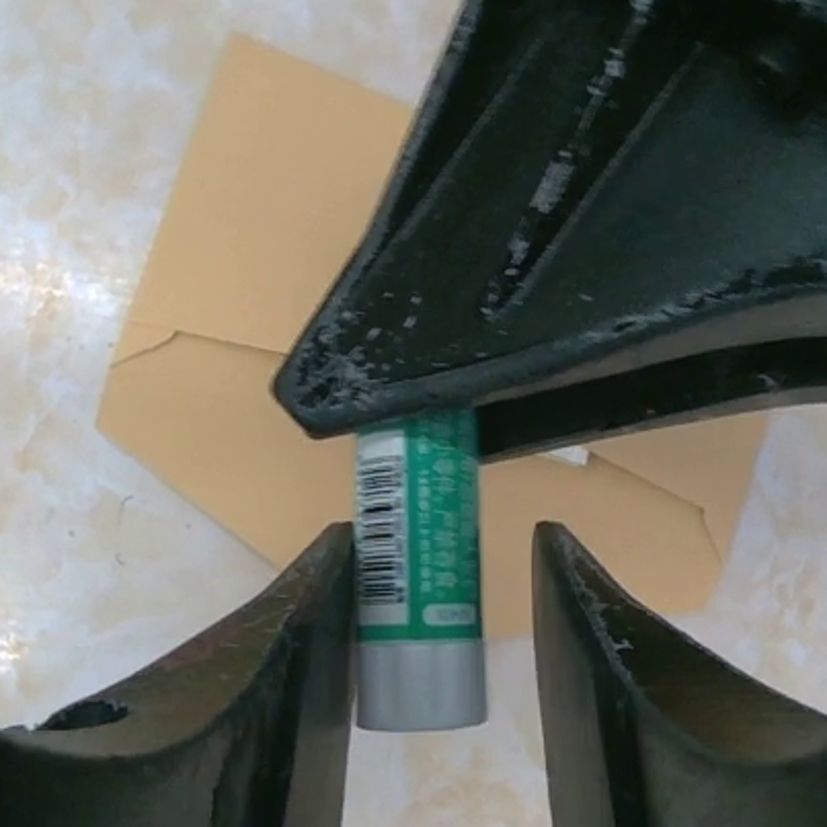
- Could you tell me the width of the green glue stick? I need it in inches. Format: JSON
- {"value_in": 0.7}
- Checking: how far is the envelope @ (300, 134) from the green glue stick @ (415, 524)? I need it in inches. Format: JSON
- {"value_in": 7.5}
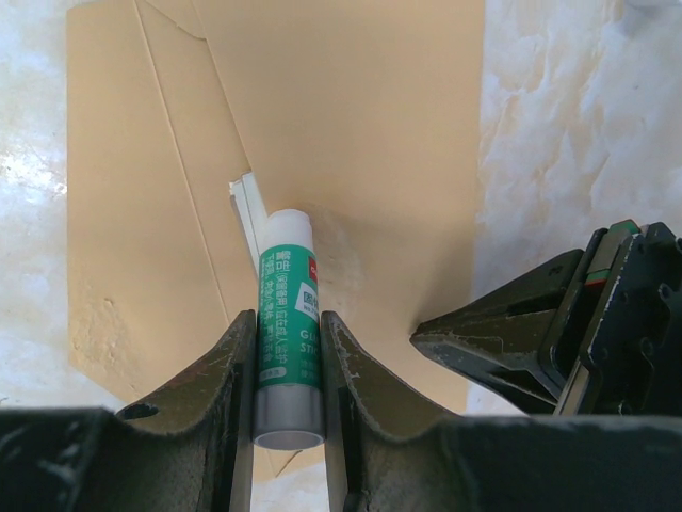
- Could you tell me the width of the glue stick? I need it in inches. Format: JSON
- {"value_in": 0.7}
